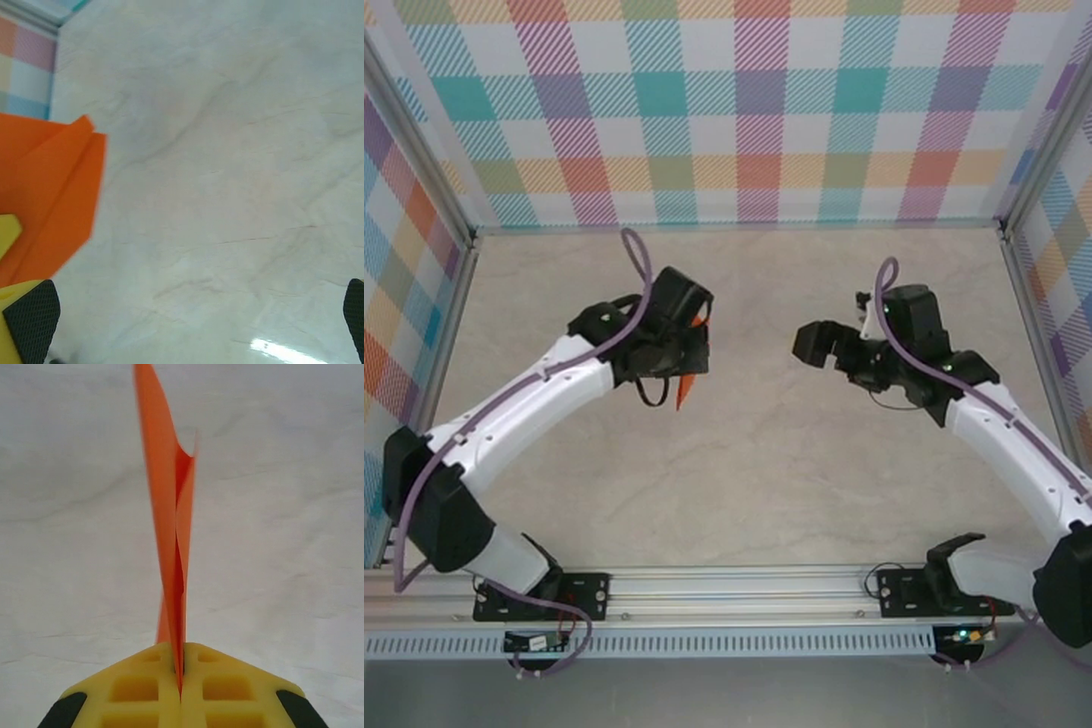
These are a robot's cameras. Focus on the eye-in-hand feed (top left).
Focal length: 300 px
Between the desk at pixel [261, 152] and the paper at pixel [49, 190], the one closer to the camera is the paper.
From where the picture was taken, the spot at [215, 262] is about 328 millimetres away.
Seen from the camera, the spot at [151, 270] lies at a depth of 403 millimetres.
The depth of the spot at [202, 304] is 335 millimetres.
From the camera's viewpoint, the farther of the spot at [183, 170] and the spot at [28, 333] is the spot at [183, 170].
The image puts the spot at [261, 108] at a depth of 306 millimetres.
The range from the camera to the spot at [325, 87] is 261 millimetres.
